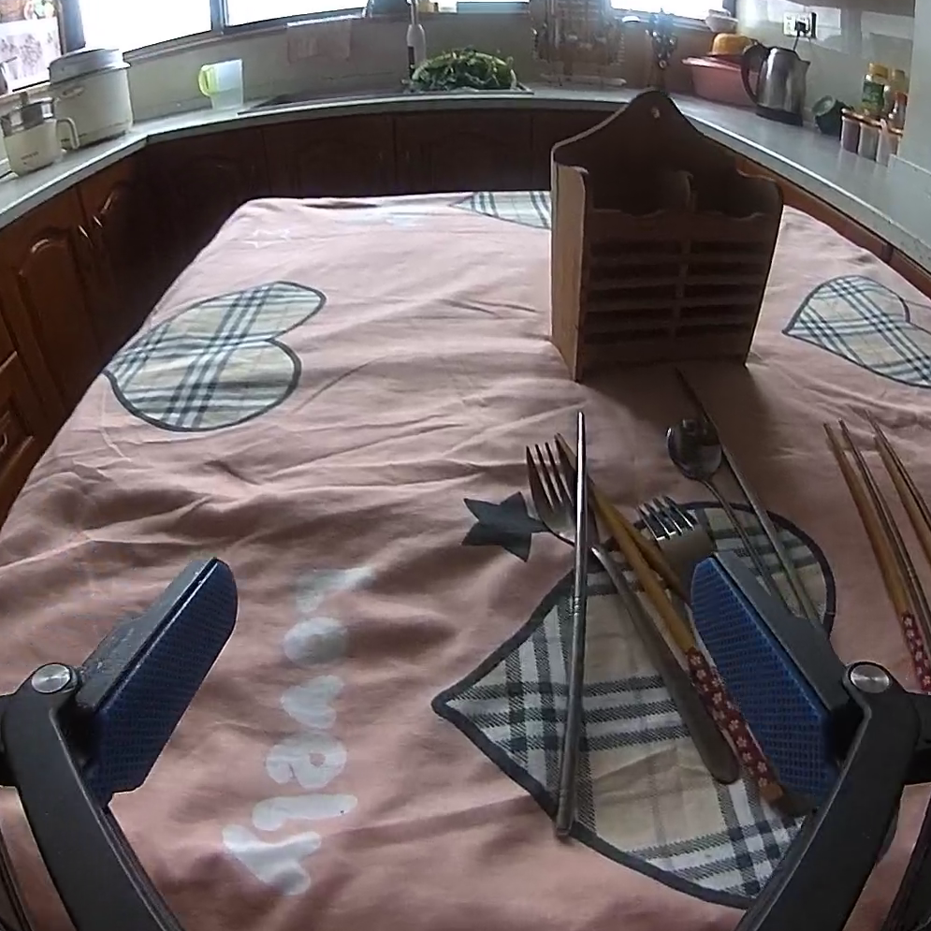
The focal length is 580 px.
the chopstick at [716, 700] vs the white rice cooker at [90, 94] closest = the chopstick
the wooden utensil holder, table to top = 6 in
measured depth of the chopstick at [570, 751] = 7 in
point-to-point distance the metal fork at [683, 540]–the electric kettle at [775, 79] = 63 in
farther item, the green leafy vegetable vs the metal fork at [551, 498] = the green leafy vegetable
